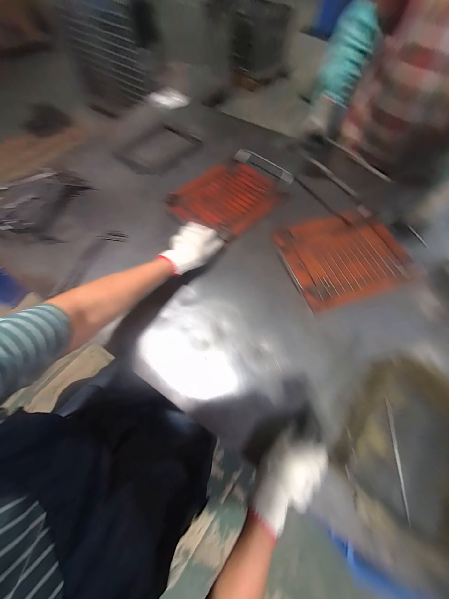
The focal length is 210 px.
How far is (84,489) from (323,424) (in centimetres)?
36.2

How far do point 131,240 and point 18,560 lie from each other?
56.6cm

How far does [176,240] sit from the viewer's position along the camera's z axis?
0.471 metres

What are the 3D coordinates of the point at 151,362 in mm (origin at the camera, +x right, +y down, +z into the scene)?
(-153, 134, 439)

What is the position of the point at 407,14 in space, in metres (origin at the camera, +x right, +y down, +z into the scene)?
(0.412, -0.641, 0.467)

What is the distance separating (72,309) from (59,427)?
26.6 cm

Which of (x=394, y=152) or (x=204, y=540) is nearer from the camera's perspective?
(x=394, y=152)

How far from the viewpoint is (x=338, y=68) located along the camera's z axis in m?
0.559

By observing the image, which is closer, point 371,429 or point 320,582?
point 371,429

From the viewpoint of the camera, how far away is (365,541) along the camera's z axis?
32.4 centimetres

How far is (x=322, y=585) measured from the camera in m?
0.758

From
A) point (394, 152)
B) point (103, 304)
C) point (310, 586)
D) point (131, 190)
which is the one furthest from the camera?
point (310, 586)

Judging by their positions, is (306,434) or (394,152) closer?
(306,434)

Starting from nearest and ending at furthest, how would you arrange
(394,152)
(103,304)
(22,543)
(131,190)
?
1. (22,543)
2. (103,304)
3. (394,152)
4. (131,190)

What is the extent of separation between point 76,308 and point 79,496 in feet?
0.740

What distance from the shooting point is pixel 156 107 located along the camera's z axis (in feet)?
2.940

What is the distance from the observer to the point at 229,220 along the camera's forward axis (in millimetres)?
589

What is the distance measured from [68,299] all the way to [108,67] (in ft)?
8.302

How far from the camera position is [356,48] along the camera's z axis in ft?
1.802

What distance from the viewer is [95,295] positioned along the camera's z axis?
0.334 m

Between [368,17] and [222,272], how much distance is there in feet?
2.347

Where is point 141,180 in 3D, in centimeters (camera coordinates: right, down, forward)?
(-27.4, -39.5, 68.8)

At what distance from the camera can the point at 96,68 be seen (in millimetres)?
1826
